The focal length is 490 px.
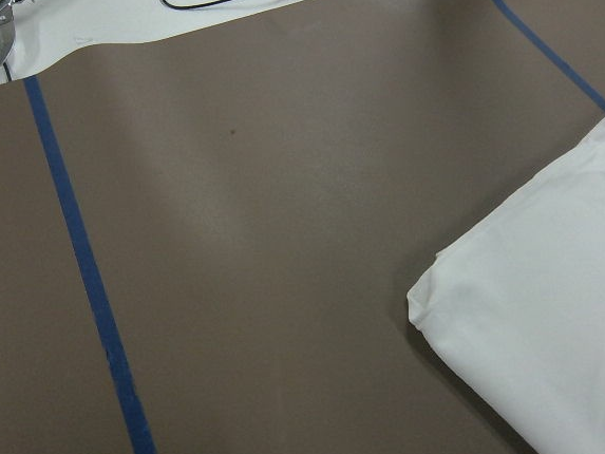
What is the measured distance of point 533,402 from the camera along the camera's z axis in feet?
0.867

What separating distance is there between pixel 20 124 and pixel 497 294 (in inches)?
13.59

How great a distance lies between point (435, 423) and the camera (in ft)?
0.848

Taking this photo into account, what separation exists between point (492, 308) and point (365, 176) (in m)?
0.120

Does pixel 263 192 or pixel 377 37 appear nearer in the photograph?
pixel 263 192

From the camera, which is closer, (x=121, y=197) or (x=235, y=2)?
(x=121, y=197)

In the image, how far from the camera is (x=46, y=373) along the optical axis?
265 mm

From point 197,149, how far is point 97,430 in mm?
190

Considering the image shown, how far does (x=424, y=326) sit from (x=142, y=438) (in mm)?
165

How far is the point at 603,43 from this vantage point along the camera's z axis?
1.397 ft

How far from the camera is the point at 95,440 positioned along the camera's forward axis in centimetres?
24.8

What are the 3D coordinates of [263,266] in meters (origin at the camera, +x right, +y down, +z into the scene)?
(-0.024, 0.024, 0.303)

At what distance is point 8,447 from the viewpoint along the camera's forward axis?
0.245 m

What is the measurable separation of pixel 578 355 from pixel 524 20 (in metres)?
0.305

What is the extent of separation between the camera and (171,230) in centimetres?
31.4

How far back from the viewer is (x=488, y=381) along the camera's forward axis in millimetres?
269

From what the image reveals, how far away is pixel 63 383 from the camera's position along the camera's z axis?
0.860ft

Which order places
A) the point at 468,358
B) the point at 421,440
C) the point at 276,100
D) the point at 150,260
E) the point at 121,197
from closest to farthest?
the point at 421,440 → the point at 468,358 → the point at 150,260 → the point at 121,197 → the point at 276,100

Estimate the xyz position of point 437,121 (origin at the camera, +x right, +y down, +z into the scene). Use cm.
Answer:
(10.2, -7.9, 37.1)

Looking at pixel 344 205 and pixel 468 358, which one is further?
pixel 344 205

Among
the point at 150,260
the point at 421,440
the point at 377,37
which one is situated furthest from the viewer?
the point at 377,37

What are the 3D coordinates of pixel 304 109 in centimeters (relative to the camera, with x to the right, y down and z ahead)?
(0.2, -8.9, 37.3)

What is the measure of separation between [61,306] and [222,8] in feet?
1.450
